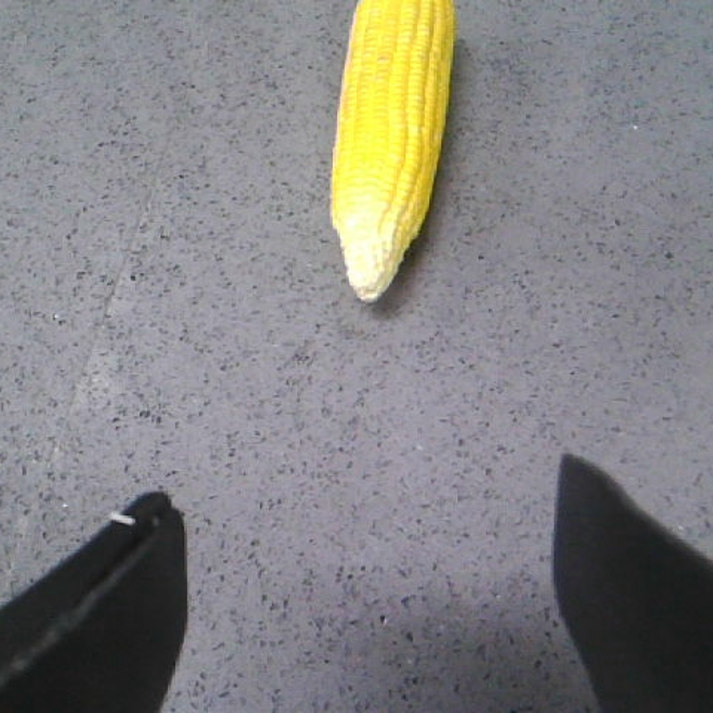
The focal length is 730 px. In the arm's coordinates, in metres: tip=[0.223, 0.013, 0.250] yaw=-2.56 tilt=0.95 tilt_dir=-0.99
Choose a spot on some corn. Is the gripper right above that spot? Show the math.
Corn: pixel (392, 103)
Where the gripper would land: (379, 688)
Gap right in the image ≈ 0.011 m
Gap up in the image ≈ 0.218 m
Image right, in the arm's axes = (cos(yaw), sin(yaw)) = (cos(-2.56), sin(-2.56)) = (-0.836, -0.549)
Image up, in the arm's axes = (-sin(yaw), cos(yaw)) = (0.549, -0.836)
Move = gap right · image right + gap up · image up = 0.011 · (-0.836, -0.549) + 0.218 · (0.549, -0.836) = (0.110, -0.188) m
Target = tip + move = (0.223, 0.013) + (0.110, -0.188) = (0.333, -0.175) m
Length of the move = √(0.110² + (-0.188)²) = 0.218 m
Lined up (within 0.02 m)? 0.218 ≥ 0.02, so no
